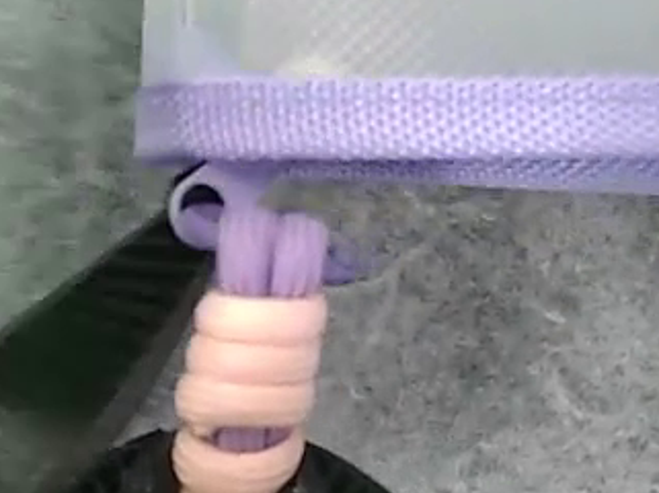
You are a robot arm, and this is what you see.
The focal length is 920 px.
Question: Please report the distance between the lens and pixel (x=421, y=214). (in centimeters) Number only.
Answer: 21.0

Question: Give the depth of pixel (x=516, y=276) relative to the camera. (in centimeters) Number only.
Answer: 21.5

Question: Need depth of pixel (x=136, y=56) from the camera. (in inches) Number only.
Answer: 7.9

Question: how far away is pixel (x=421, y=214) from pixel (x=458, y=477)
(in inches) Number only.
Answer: 2.7

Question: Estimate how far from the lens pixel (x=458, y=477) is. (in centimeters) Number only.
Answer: 22.9

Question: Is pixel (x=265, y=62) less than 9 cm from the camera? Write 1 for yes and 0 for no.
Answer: 0

